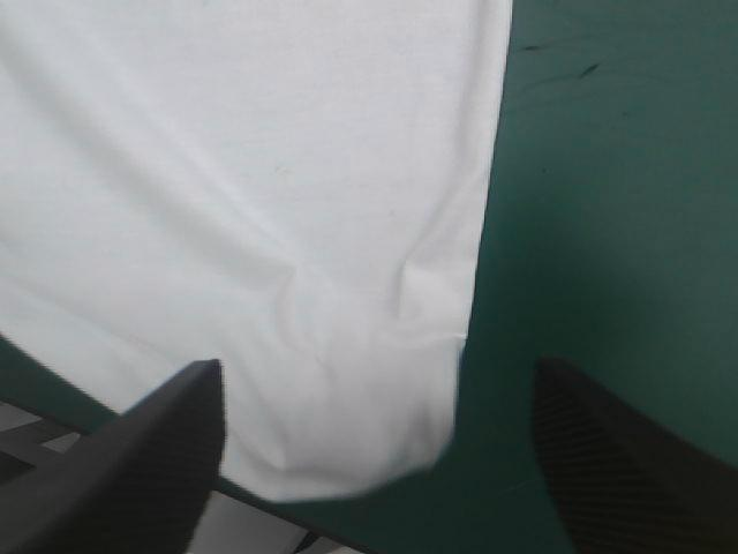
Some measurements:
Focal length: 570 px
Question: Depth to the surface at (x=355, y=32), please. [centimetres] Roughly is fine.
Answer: Close to 19 cm.

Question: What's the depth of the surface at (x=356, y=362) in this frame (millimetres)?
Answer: Close to 205 mm.

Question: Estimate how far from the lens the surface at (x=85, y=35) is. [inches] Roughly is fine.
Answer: Roughly 9 in.

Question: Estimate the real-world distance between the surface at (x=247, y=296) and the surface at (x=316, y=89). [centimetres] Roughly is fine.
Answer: Best guess: 8 cm.

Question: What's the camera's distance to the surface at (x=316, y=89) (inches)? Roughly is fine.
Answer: Approximately 8 in.

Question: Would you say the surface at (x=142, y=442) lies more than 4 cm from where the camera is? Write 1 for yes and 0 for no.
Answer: 1

